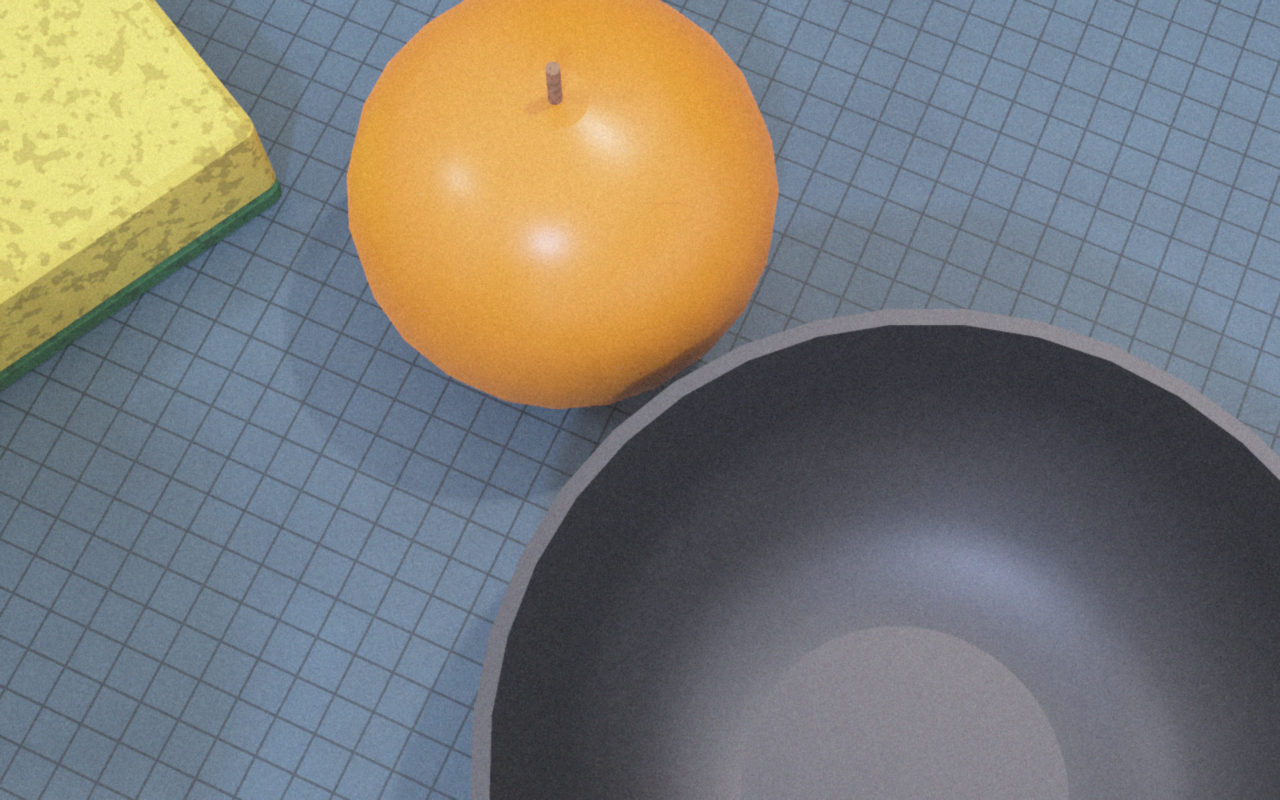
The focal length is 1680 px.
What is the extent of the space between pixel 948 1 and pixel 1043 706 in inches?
6.27

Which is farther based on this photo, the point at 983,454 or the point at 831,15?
the point at 831,15

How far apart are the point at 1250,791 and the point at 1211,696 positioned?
0.02 meters

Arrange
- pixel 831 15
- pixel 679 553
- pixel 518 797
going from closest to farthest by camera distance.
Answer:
pixel 518 797 < pixel 679 553 < pixel 831 15

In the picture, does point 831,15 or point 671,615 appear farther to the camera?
point 831,15

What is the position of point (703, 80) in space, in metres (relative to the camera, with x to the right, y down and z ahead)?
(0.011, -0.056, 0.296)

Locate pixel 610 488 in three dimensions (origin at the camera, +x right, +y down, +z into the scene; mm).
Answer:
(-5, 15, 293)

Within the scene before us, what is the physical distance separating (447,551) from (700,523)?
55 millimetres

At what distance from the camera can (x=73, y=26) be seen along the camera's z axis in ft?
1.11

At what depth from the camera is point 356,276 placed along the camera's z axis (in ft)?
1.17

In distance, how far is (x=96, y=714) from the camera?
326mm

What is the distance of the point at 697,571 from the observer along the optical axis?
1.047 ft

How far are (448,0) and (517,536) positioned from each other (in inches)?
4.94

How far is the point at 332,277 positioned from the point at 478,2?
0.259 feet

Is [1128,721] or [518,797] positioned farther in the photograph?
[1128,721]

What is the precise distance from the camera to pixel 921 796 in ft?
1.04

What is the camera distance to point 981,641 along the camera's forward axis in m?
0.33

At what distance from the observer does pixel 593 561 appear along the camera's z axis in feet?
0.98

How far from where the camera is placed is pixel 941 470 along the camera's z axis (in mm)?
322

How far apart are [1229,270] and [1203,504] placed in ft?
0.25

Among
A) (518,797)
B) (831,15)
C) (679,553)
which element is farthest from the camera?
(831,15)

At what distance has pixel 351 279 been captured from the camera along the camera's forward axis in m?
0.36

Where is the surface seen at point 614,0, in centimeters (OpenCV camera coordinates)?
(-0.5, -7.1, 30.0)
